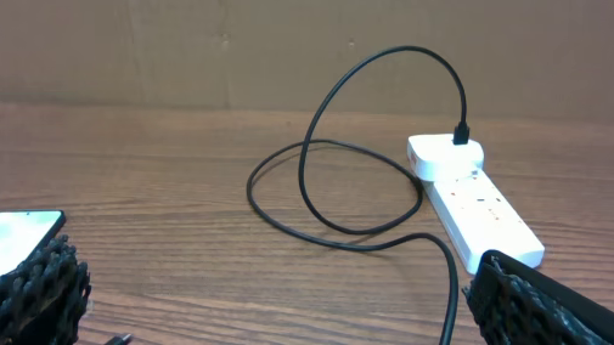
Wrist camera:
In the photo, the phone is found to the left of the gripper.
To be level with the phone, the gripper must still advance 22.1 centimetres.
